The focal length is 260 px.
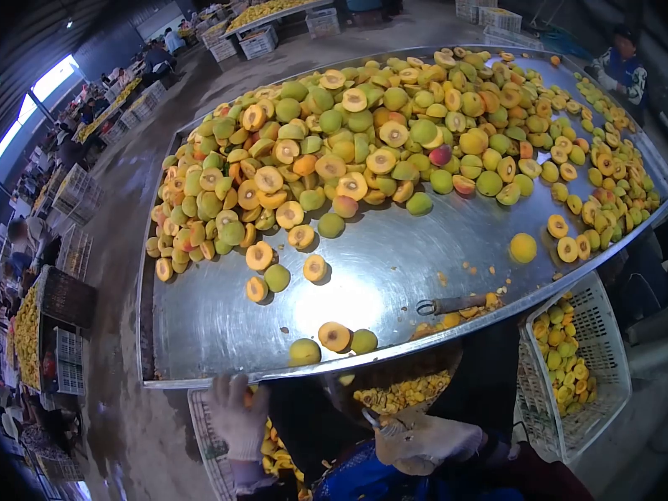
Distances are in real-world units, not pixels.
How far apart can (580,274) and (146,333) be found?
1.16 m

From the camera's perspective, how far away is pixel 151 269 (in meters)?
0.70

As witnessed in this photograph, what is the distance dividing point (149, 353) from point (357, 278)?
0.66 metres

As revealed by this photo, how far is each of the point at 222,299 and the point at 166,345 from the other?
0.25 meters

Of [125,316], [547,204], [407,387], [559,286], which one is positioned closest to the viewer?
[559,286]

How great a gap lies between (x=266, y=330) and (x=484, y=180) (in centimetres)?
63.4

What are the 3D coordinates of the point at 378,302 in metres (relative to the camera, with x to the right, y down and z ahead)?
(0.091, 0.107, 0.518)

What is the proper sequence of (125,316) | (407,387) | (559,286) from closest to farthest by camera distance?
(559,286) → (407,387) → (125,316)

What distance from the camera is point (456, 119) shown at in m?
0.54

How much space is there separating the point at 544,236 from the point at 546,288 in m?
0.16

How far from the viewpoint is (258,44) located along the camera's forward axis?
216.9 centimetres

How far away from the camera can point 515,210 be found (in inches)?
20.14

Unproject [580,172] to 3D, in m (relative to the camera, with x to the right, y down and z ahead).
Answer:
(0.766, -0.243, 0.485)

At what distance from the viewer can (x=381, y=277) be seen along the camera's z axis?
53.5cm

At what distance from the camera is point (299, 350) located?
48.8 centimetres

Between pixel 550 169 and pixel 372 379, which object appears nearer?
pixel 550 169

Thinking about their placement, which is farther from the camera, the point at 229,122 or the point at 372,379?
the point at 372,379

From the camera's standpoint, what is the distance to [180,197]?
2.122 feet

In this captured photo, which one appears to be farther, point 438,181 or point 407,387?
point 407,387

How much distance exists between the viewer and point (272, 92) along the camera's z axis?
0.68 meters

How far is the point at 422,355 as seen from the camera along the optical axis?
27.52 inches

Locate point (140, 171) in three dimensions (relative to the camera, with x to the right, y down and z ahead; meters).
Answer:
(-1.959, -0.790, 1.945)

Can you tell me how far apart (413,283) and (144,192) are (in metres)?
2.35
